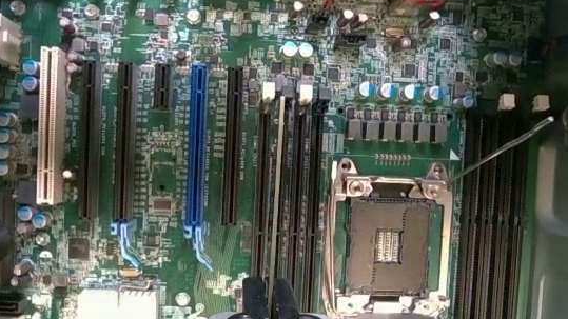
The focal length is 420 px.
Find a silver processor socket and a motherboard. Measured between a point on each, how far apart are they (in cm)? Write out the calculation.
Silver processor socket: at (390, 232), depth ≈ 24.6 cm
Motherboard: at (159, 200), depth ≈ 23.9 cm
Offset across the image ≈ 13.7 cm
Depth offset = 24.6 - 23.9 = 0.7 cm
Total distance = √(offset across the image² + depth offset²) = √(13.7² + 0.7²) = 13.7 cm
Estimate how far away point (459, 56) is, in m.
0.245
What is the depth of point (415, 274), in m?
0.247
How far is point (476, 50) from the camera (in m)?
0.245
